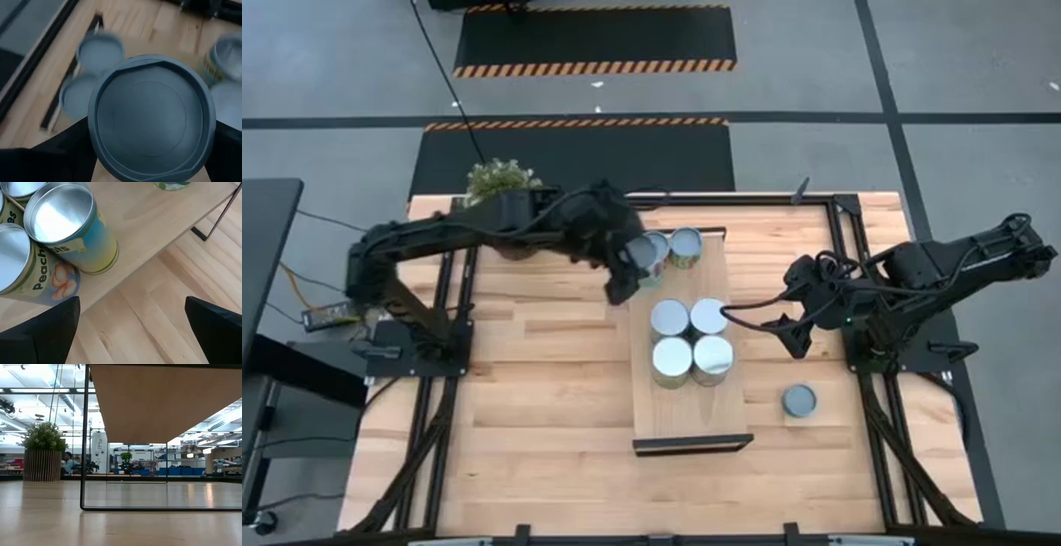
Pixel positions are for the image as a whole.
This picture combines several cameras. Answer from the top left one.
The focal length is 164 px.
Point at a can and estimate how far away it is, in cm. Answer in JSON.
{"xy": [151, 116], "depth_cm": 8.9}
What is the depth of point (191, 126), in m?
0.088
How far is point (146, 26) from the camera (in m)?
0.496
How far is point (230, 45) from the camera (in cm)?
19.1
